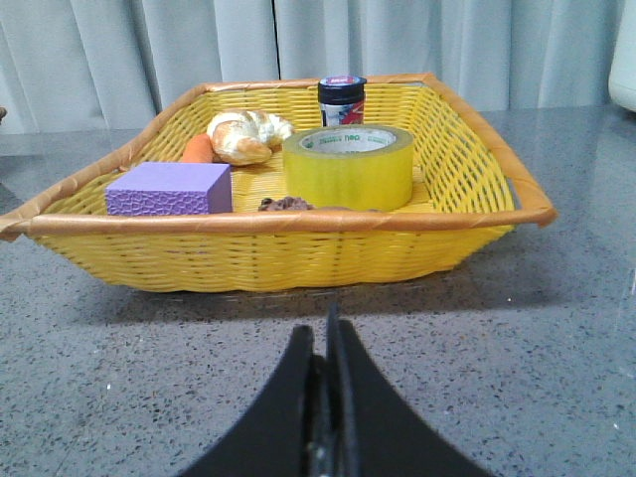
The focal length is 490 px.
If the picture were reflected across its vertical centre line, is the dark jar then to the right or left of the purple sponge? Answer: left
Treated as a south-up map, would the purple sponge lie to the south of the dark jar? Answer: no
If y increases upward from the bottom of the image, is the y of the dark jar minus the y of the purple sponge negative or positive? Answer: positive
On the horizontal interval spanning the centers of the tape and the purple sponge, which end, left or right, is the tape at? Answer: right
